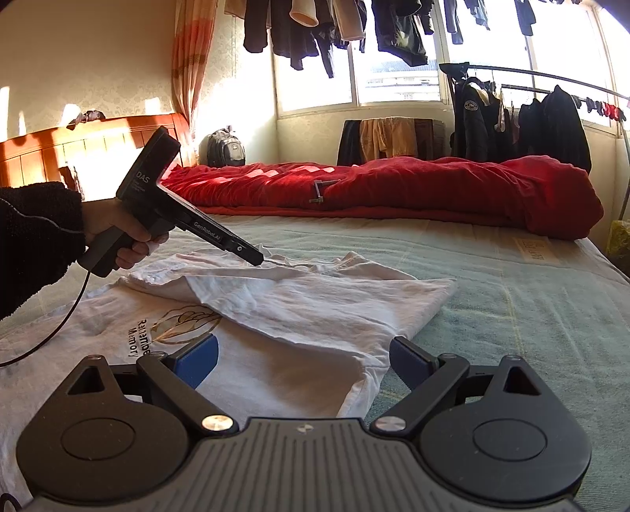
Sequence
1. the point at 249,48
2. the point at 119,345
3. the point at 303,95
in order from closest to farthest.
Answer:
the point at 119,345
the point at 249,48
the point at 303,95

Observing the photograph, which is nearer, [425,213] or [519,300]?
[519,300]

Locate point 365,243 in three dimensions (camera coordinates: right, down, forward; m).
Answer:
(0.107, -0.048, 0.510)

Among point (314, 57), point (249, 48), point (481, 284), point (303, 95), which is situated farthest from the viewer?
point (303, 95)

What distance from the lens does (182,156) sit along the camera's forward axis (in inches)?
64.40

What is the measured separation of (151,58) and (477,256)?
2034 mm

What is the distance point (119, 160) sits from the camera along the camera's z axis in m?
1.21

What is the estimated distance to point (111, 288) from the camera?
399 millimetres

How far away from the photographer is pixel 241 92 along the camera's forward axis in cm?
212.1

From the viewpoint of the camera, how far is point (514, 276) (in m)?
0.35

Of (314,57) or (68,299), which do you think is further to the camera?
(314,57)

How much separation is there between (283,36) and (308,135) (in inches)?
40.03

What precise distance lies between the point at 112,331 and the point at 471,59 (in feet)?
8.53

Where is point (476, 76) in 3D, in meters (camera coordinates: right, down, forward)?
(0.965, -1.098, 1.169)

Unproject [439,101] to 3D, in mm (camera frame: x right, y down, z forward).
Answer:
(1064, -1348, 1872)

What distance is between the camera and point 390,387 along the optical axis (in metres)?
0.19

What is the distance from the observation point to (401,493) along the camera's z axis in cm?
3.7

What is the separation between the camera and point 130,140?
1.31 meters

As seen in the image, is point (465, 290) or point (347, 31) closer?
point (465, 290)

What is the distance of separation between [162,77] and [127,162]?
0.71m

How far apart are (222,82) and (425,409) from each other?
8.167ft

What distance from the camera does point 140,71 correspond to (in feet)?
4.19

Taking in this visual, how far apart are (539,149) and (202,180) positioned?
1.97 metres
